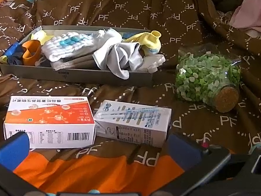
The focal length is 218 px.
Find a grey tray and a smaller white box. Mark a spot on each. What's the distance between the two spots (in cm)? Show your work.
Grey tray: pixel (84, 76), depth ≈ 43.8 cm
Smaller white box: pixel (134, 122), depth ≈ 30.6 cm
Offset across the image ≈ 10.6 cm
Depth offset = 43.8 - 30.6 = 13.2 cm
Distance = √(offset across the image² + depth offset²) = √(10.6² + 13.2²) = 16.9 cm
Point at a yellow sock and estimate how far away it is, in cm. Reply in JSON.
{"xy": [147, 41], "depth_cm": 43.4}
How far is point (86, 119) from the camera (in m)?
0.30
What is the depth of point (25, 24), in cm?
67.7
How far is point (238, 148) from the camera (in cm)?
24.3
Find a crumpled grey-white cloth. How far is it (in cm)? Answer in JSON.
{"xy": [121, 57], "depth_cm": 42.4}
